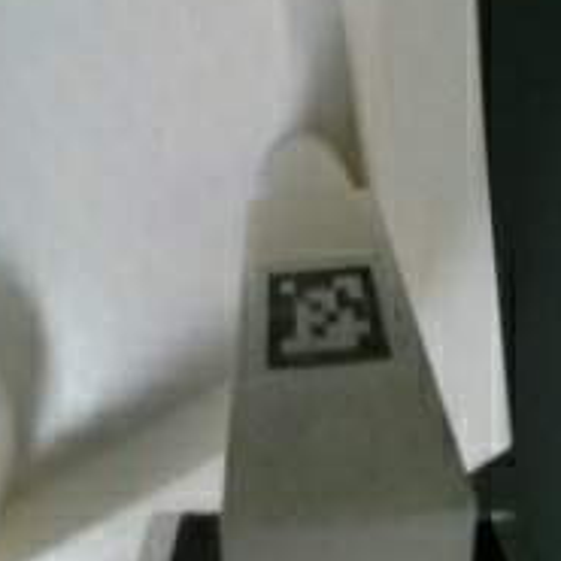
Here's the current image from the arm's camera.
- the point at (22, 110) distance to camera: 13.4 cm.
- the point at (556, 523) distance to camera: 16.9 cm.
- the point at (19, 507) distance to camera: 15.7 cm.
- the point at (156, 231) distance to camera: 14.1 cm.
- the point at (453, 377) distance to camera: 12.5 cm.
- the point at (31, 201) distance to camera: 13.9 cm.
